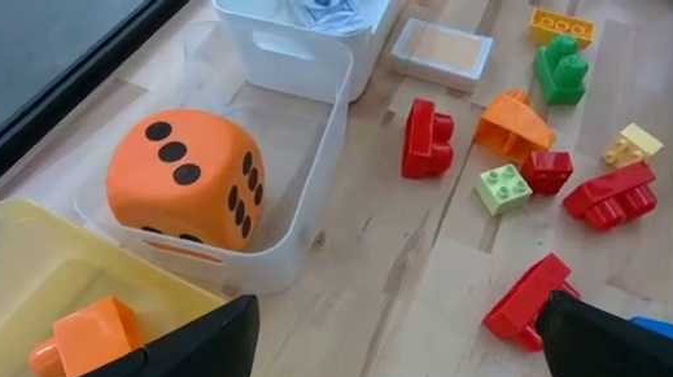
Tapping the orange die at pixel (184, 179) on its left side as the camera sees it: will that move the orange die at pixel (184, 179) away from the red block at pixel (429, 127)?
no
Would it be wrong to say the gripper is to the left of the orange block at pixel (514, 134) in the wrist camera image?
no
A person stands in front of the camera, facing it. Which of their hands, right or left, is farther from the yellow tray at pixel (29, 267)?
left
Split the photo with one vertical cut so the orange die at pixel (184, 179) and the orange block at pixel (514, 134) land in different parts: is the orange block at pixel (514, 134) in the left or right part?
right
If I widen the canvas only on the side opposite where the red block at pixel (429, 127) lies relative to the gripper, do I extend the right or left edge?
left
